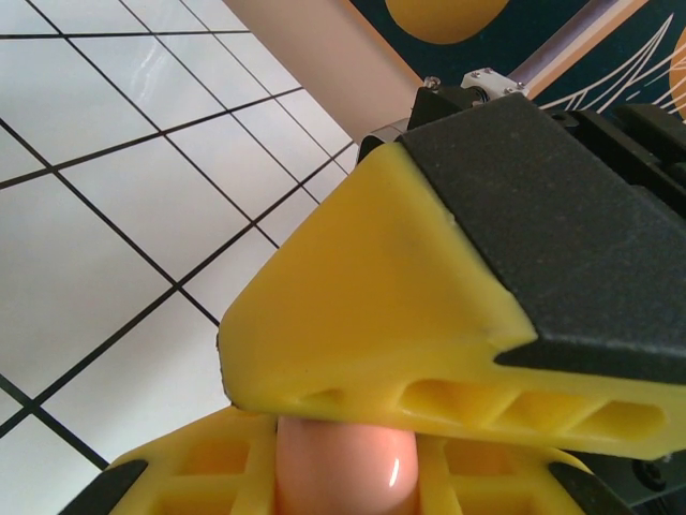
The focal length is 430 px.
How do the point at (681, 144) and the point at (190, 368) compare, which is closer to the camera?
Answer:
the point at (681, 144)
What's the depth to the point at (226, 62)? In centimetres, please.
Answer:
46.9 cm
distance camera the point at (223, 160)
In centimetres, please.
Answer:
36.7 cm
